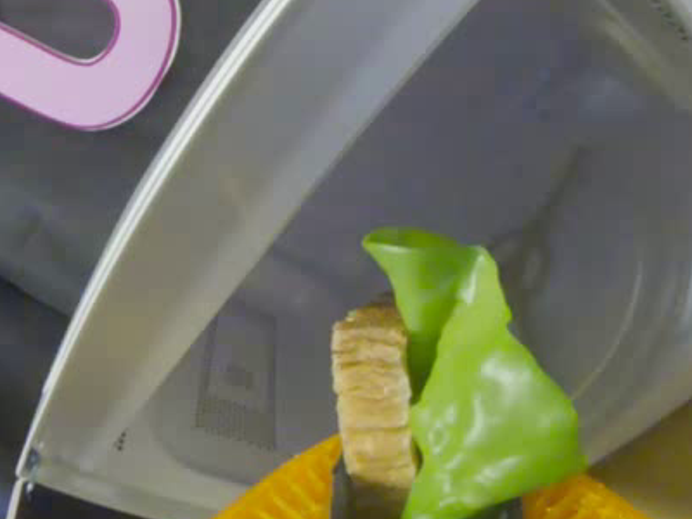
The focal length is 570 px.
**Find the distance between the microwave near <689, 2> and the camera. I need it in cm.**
10.4 cm

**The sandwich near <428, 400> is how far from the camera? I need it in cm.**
11.2 cm

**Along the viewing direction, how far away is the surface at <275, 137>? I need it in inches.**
4.7 in

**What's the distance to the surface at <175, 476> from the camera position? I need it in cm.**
21.5 cm

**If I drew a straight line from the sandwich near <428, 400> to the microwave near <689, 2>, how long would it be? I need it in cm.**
12.5 cm

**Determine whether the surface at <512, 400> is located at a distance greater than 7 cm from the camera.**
yep

